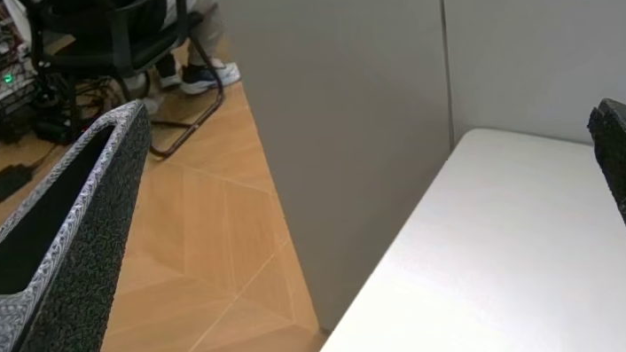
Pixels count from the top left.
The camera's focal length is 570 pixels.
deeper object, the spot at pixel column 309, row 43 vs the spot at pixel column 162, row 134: The spot at pixel column 162, row 134.
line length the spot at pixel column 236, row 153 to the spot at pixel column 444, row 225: 1.80 meters.
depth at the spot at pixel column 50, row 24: 2.41 meters.
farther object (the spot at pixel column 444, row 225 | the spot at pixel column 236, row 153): The spot at pixel column 236, row 153.
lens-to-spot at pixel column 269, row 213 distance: 2.06 meters.
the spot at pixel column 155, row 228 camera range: 2.13 meters.
